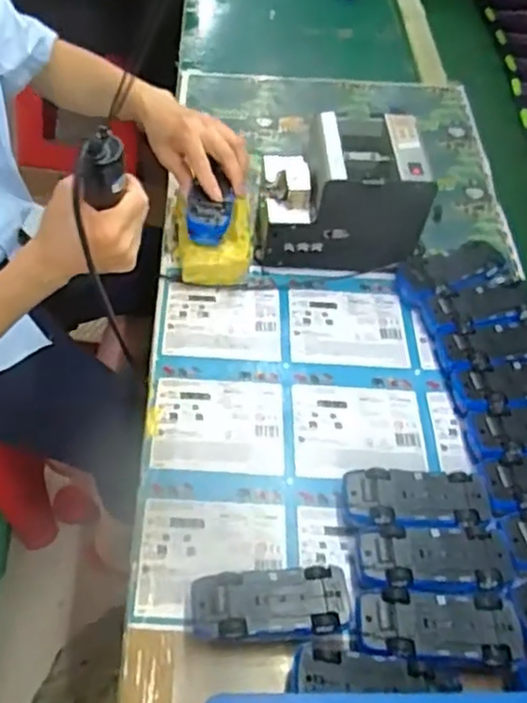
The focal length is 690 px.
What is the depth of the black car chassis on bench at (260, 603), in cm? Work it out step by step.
Opposite edges: (189, 610), (349, 599)
True span: about 13.4 cm
Apparent span = sqrt((349 - 189)^2 + (610 - 599)^2) = 160 px
Depth = focal length * true span / apparent span = 690 * 13.4 / 160 = 57.8 cm
